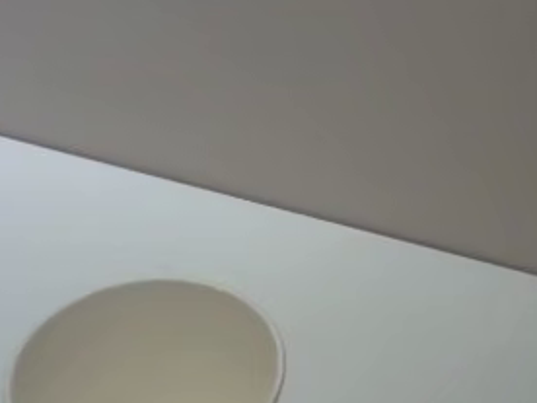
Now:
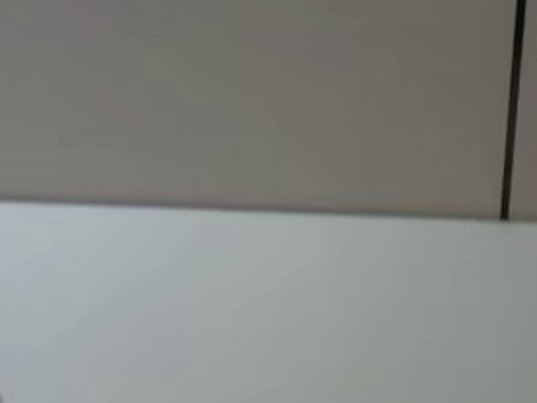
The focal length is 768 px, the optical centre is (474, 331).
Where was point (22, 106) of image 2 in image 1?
[215, 107]
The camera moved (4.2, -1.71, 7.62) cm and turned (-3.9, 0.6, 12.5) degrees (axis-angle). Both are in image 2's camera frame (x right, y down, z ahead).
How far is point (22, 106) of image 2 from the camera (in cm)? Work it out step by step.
Match in image 1: (215, 107)
Lens distortion: too large to triangulate
Depth ≈ 42.7 cm
